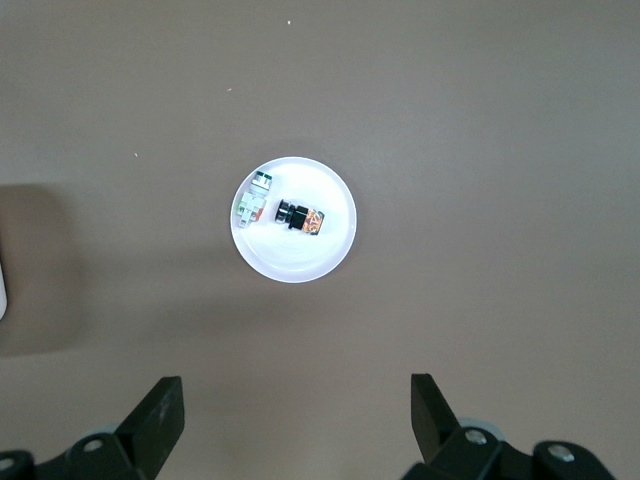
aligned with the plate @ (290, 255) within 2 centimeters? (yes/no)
no
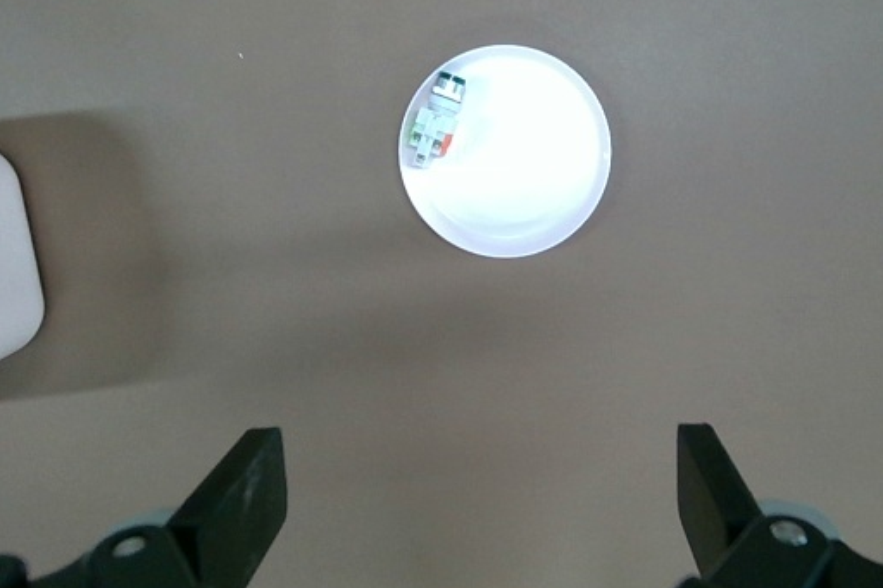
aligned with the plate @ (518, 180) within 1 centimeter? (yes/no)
no
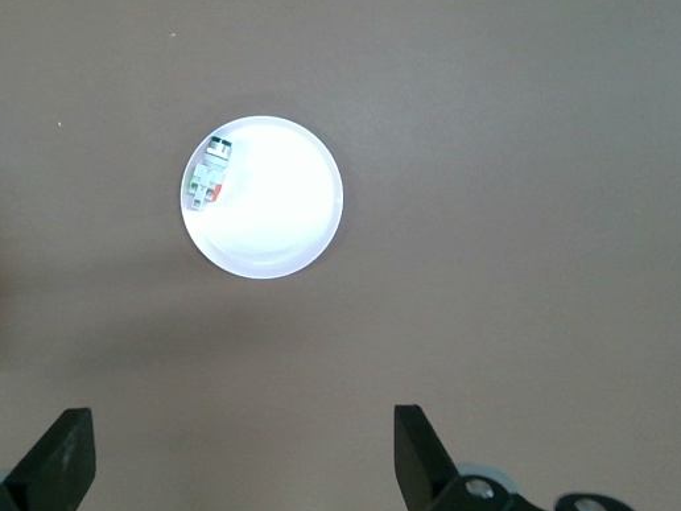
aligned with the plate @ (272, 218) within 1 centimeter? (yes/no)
no
